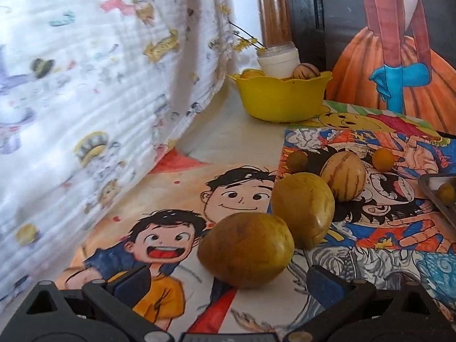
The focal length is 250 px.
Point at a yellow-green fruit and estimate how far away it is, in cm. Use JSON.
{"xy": [247, 248], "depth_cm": 14.6}
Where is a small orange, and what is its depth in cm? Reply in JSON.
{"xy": [383, 159], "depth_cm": 27.4}
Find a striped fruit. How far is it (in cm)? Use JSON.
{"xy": [342, 172], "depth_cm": 22.0}
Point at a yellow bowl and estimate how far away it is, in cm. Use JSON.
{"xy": [268, 98], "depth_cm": 41.0}
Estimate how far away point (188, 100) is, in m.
0.319
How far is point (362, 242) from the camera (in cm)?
19.1
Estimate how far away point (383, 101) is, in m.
0.682
